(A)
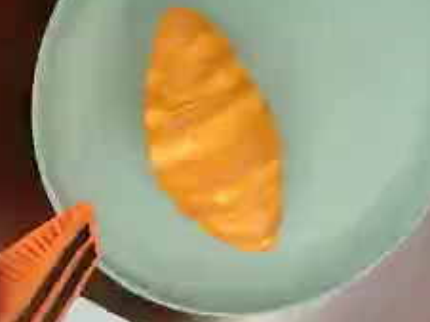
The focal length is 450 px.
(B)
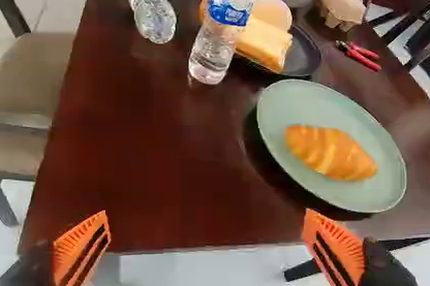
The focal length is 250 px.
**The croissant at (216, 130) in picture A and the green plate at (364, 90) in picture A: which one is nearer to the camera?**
The croissant.

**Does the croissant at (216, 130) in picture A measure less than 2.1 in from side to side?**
No.

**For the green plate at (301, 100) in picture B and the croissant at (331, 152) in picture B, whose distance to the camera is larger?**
The green plate.

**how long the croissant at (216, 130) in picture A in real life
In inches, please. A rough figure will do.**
Approximately 4 in.

